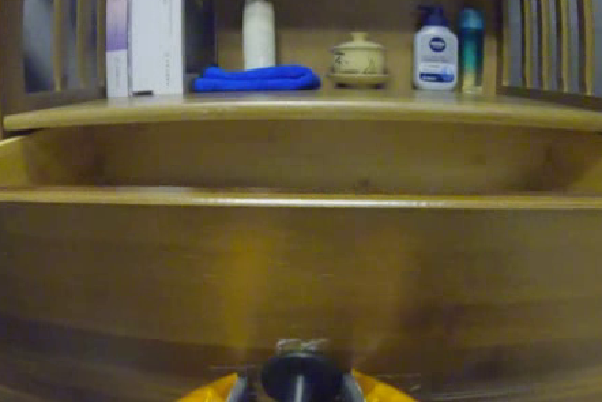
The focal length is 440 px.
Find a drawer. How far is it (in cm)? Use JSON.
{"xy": [318, 281], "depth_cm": 13.3}
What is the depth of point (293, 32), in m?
0.593
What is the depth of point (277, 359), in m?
0.132
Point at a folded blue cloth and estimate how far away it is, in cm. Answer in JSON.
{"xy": [255, 78], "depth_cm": 47.7}
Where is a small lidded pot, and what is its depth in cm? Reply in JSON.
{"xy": [358, 59], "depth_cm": 52.5}
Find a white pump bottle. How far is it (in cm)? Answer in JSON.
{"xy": [259, 21], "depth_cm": 54.6}
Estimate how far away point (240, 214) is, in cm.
12.9
